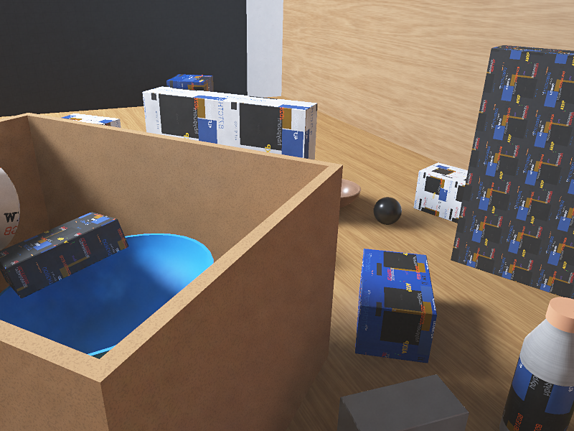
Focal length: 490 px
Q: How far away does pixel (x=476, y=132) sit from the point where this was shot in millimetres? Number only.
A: 646
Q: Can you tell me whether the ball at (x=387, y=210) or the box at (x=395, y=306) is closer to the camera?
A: box
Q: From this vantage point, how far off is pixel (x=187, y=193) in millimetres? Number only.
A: 517
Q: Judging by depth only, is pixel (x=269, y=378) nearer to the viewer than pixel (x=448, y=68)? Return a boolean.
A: True
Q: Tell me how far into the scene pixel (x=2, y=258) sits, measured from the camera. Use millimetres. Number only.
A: 396
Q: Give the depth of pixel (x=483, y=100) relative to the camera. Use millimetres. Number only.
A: 628
